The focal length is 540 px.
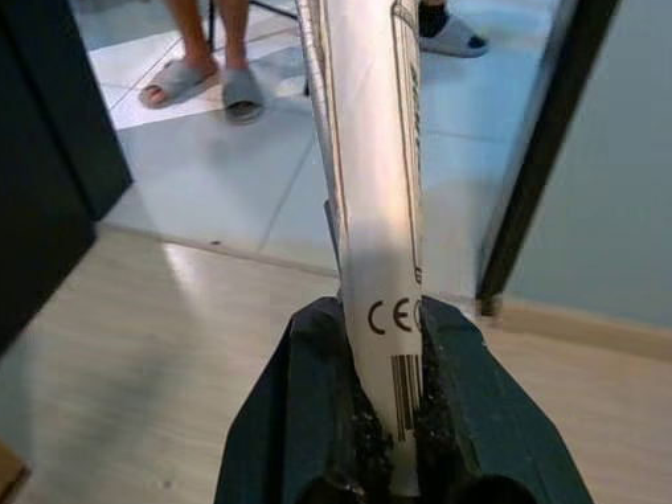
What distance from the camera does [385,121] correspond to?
0.217ft

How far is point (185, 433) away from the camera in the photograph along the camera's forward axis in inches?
31.66

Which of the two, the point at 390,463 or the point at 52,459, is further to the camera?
the point at 52,459

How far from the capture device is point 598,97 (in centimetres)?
61.8

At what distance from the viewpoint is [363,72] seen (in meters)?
0.067

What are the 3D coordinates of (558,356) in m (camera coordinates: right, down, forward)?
(0.361, 0.170, 0.881)

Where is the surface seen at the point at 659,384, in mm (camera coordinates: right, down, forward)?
(509, 209, 860)

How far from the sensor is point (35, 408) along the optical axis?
82.2cm

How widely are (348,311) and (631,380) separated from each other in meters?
0.939

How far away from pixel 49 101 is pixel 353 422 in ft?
3.277

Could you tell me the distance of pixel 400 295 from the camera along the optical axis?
0.221 feet

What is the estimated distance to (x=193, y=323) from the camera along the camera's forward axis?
36.74 inches

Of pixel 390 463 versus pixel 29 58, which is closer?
pixel 390 463

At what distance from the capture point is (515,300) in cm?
88.7

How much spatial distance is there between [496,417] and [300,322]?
29mm

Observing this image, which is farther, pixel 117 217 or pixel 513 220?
pixel 117 217

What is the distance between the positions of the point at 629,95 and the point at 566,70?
0.235 feet

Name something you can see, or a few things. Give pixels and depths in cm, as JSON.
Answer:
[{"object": "white tube", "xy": [371, 150], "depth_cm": 6.6}]
